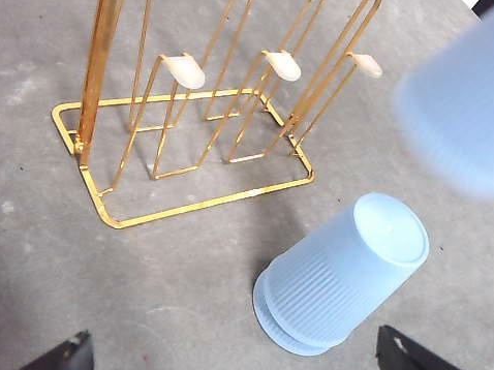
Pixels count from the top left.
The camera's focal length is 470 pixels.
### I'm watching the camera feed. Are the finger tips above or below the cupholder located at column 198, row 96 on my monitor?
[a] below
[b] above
[a]

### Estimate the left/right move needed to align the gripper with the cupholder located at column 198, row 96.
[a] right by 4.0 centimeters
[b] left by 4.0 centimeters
[b]

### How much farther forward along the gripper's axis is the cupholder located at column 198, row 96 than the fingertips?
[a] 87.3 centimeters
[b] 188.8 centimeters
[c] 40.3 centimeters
[c]

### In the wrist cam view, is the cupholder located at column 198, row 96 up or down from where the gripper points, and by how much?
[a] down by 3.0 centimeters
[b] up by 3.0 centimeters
[b]

